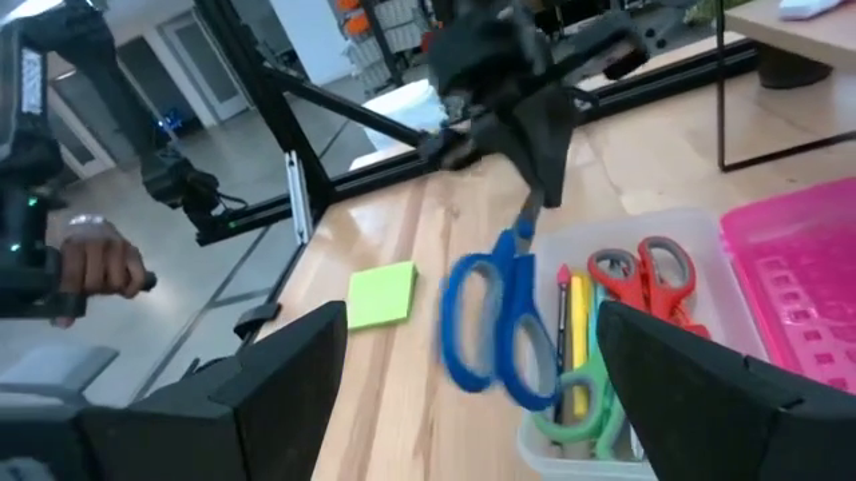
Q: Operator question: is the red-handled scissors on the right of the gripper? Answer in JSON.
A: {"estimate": true}
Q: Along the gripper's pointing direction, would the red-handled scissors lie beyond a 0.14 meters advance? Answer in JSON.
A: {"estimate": true}
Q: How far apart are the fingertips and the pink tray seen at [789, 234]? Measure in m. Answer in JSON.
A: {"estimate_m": 0.335}
